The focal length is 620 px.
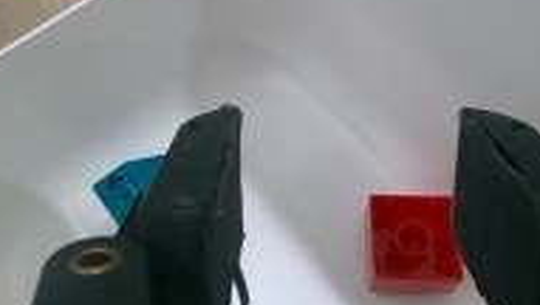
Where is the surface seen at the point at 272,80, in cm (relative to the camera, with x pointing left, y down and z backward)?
(-0.2, -3.2, -27.0)

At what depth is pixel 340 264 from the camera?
24.1 centimetres

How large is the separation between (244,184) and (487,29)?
4.99 inches

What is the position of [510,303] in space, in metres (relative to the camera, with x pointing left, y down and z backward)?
(-0.031, 0.020, -0.079)

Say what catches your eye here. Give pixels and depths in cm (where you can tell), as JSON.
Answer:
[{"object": "red brick", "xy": [414, 244], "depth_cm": 22.0}, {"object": "teal brick", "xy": [125, 187]}]

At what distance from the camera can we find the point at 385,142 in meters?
0.252

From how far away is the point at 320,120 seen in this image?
0.869 feet

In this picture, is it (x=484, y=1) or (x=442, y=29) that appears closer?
(x=484, y=1)

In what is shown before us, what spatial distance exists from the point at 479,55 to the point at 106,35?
125 millimetres

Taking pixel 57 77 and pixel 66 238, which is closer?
pixel 57 77

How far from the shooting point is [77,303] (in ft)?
0.203

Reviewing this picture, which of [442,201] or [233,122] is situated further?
[442,201]

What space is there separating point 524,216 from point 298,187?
0.181m

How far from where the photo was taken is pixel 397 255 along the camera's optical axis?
0.716 feet

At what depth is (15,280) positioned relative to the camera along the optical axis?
0.797 ft

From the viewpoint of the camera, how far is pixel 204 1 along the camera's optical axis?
0.760ft

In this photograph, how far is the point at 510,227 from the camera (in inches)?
3.10

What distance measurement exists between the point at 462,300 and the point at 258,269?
0.256 ft
